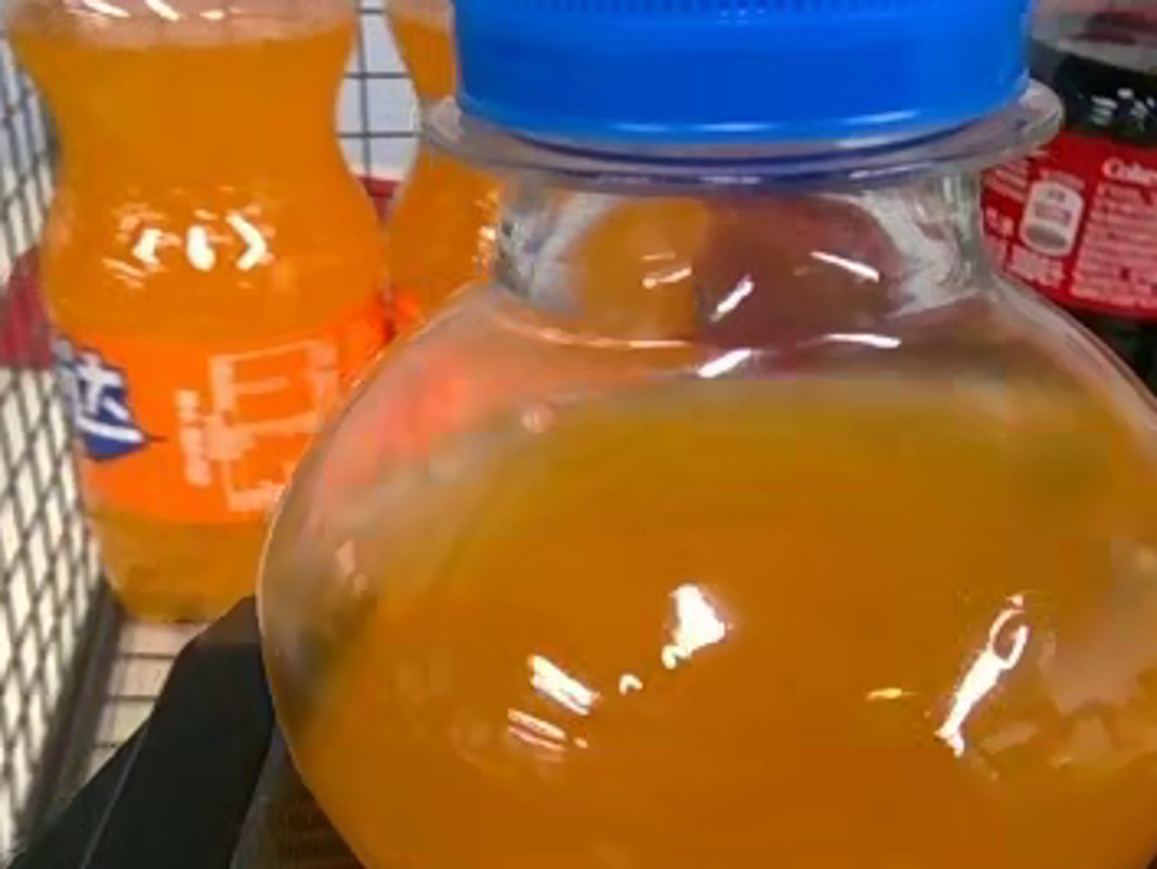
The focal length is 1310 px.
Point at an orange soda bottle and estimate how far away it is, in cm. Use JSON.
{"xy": [175, 8], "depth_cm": 22.4}
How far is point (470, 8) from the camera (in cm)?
6.4
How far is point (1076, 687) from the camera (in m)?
0.06
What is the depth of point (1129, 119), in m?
0.25
